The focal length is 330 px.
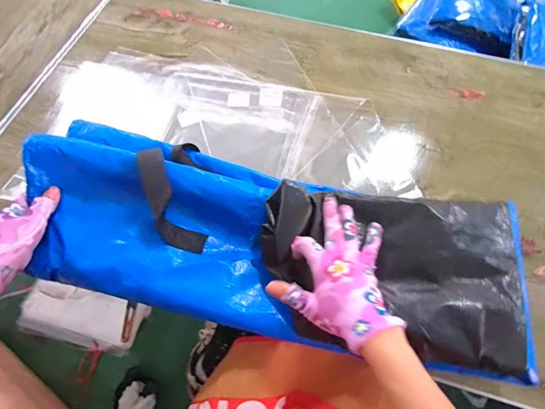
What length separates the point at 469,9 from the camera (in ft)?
3.525

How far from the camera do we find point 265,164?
56.4 cm

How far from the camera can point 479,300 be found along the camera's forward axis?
0.363 m

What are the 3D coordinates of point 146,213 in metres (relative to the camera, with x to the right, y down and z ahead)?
(-0.164, 0.012, 0.460)

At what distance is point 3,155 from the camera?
0.623 metres

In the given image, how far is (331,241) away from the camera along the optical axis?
404 millimetres

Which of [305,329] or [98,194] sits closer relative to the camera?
[305,329]

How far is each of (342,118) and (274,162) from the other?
0.140m

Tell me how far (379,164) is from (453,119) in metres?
0.173

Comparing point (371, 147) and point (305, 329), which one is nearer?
point (305, 329)

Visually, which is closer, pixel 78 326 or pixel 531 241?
pixel 531 241

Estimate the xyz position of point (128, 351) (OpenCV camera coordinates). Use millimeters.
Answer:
(-367, 381, 906)

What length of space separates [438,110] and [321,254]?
15.42 inches

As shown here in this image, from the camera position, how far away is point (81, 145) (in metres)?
0.460

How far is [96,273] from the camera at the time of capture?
1.516 feet

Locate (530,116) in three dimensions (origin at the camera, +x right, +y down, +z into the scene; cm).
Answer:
(46.6, -15.9, 55.9)

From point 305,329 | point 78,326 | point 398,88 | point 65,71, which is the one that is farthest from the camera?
point 78,326

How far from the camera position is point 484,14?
1056 mm

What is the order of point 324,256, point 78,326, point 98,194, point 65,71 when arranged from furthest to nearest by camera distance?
point 78,326
point 65,71
point 98,194
point 324,256

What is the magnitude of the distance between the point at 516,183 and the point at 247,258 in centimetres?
45.0

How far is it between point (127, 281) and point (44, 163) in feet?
0.605

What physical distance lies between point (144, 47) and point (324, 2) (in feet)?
3.396

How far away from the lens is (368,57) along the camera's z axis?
65.0cm
